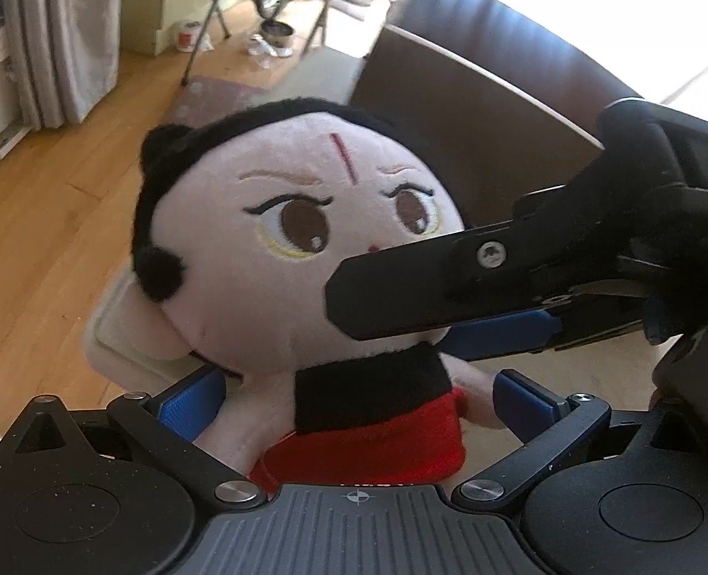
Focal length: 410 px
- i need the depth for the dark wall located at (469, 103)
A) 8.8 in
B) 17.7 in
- A
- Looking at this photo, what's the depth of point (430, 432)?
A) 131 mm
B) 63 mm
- A
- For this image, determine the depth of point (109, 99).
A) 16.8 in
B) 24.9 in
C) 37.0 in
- C
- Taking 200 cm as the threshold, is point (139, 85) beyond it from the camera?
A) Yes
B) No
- B
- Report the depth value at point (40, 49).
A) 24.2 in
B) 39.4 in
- A
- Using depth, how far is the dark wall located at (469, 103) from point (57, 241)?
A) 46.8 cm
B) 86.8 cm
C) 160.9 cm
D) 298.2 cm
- B
